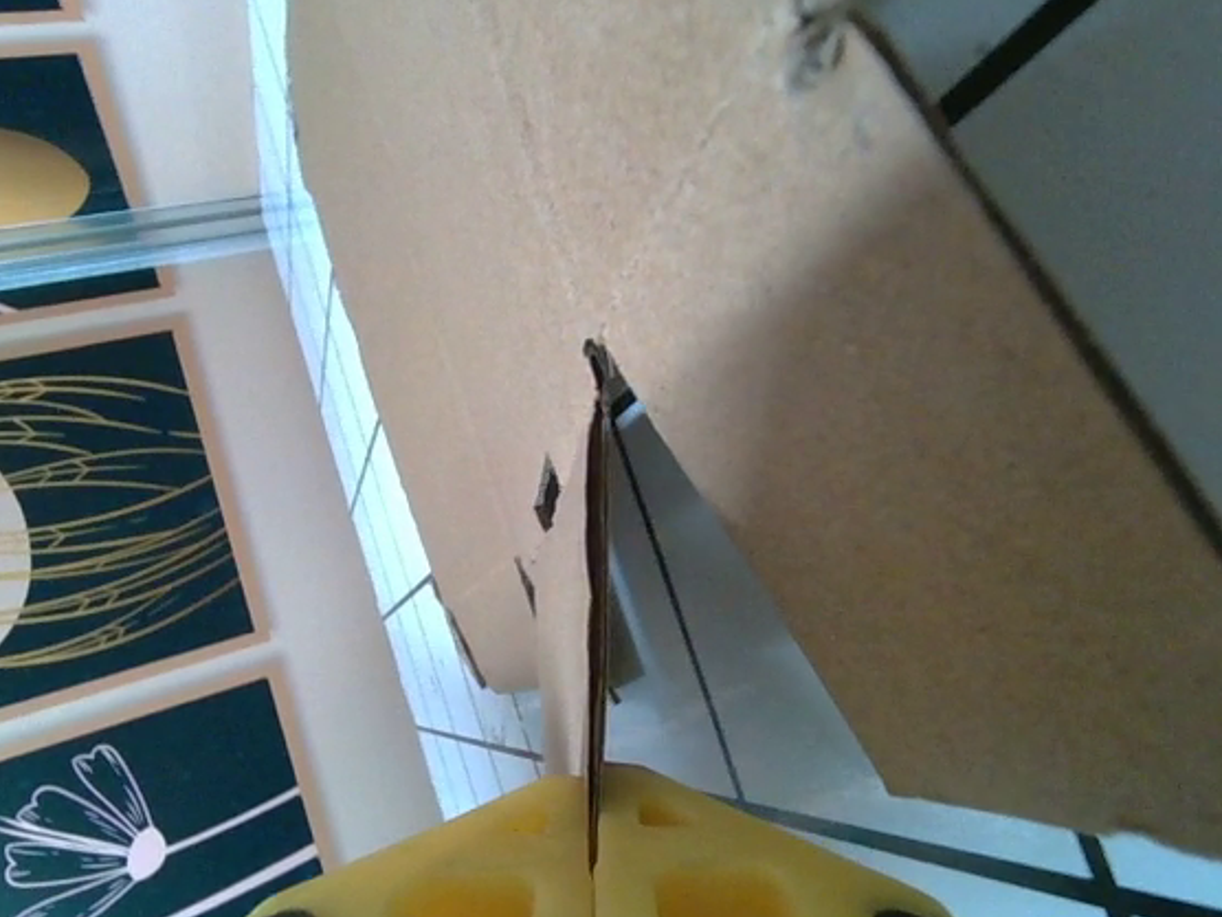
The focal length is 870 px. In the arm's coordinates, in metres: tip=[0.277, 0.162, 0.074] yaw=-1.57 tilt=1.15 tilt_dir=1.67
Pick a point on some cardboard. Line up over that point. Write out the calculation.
Cardboard: pixel (1115, 663)
Going straight down, the gripper lands at: (1003, 660)
Offset right in the image: about 0.012 m
Offset up in the image: about 0.010 m
Image right, in the arm's axes = (cos(yaw), sin(yaw)) = (cos(-1.57), sin(-1.57)) = (0.001, -1.000)
Image up, in the arm's axes = (-sin(yaw), cos(yaw)) = (1.000, 0.001)
Move = offset right * image right + offset up * image up = 0.012 * (0.001, -1.000) + 0.010 * (1.000, 0.001) = (0.010, -0.012) m
New position = tip + move = (0.277, 0.162) + (0.010, -0.012) = (0.287, 0.150) m
Distance to move = sqrt(0.010^2 + (-0.012)^2) = 0.016 m
Lined up already (within 0.02 m)? 0.016 < 0.02, so yes
